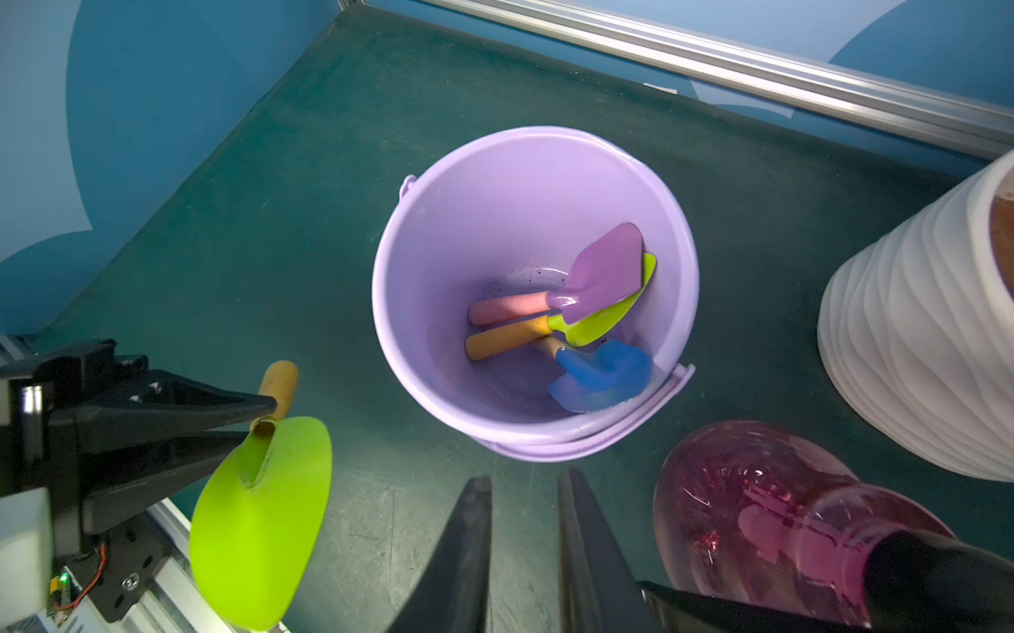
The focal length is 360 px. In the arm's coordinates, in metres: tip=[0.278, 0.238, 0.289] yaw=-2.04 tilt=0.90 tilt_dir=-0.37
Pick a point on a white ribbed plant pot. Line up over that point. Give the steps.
White ribbed plant pot: at (917, 306)
Where the gripper would land: (543, 478)
Offset right in the picture ≈ 0.260 m
Offset up in the picture ≈ 0.103 m
Picture right, in the arm's axes = (cos(yaw), sin(yaw)) = (cos(-2.04), sin(-2.04)) = (-0.452, -0.892)
Picture up, in the arm's axes = (-sin(yaw), cos(yaw)) = (0.892, -0.452)
Move = offset right * picture right + offset up * picture up = 0.260 * (-0.452, -0.892) + 0.103 * (0.892, -0.452) = (-0.026, -0.278) m
Goal = tip + move = (0.278, 0.238) + (-0.026, -0.278) = (0.252, -0.040) m
Distance to move = sqrt((-0.026)^2 + (-0.278)^2) = 0.279 m
Already lined up (within 0.02 m)? 0.279 >= 0.02, so no
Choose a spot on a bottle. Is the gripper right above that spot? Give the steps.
Bottle: at (776, 533)
Where the gripper would land: (543, 478)
Offset right in the picture ≈ 0.130 m
Offset up in the picture ≈ -0.022 m
Picture right, in the arm's axes = (cos(yaw), sin(yaw)) = (cos(-2.04), sin(-2.04)) = (-0.452, -0.892)
Picture up, in the arm's axes = (-sin(yaw), cos(yaw)) = (0.892, -0.452)
Move = offset right * picture right + offset up * picture up = 0.130 * (-0.452, -0.892) + (-0.022) * (0.892, -0.452) = (-0.078, -0.106) m
Goal = tip + move = (0.278, 0.238) + (-0.078, -0.106) = (0.200, 0.132) m
Distance to move = sqrt((-0.078)^2 + (-0.106)^2) = 0.132 m
Lined up (within 0.02 m)? 0.132 >= 0.02, so no
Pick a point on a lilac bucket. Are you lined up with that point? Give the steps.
Lilac bucket: at (494, 220)
Where the gripper would land: (543, 478)
Offset right in the picture ≈ -0.035 m
Offset up in the picture ≈ 0.201 m
Picture right, in the arm's axes = (cos(yaw), sin(yaw)) = (cos(-2.04), sin(-2.04)) = (-0.452, -0.892)
Picture up, in the arm's axes = (-sin(yaw), cos(yaw)) = (0.892, -0.452)
Move = offset right * picture right + offset up * picture up = -0.035 * (-0.452, -0.892) + 0.201 * (0.892, -0.452) = (0.195, -0.060) m
Goal = tip + move = (0.278, 0.238) + (0.195, -0.060) = (0.473, 0.178) m
Distance to move = sqrt(0.195^2 + (-0.060)^2) = 0.204 m
Lined up (within 0.02 m)? 0.204 >= 0.02, so no
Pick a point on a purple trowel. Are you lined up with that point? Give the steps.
Purple trowel: at (603, 280)
Where the gripper would land: (543, 478)
Offset right in the picture ≈ 0.056 m
Offset up in the picture ≈ 0.137 m
Picture right, in the arm's axes = (cos(yaw), sin(yaw)) = (cos(-2.04), sin(-2.04)) = (-0.452, -0.892)
Picture up, in the arm's axes = (-sin(yaw), cos(yaw)) = (0.892, -0.452)
Move = offset right * picture right + offset up * picture up = 0.056 * (-0.452, -0.892) + 0.137 * (0.892, -0.452) = (0.097, -0.112) m
Goal = tip + move = (0.278, 0.238) + (0.097, -0.112) = (0.375, 0.126) m
Distance to move = sqrt(0.097^2 + (-0.112)^2) = 0.148 m
Lined up (within 0.02 m)? 0.148 >= 0.02, so no
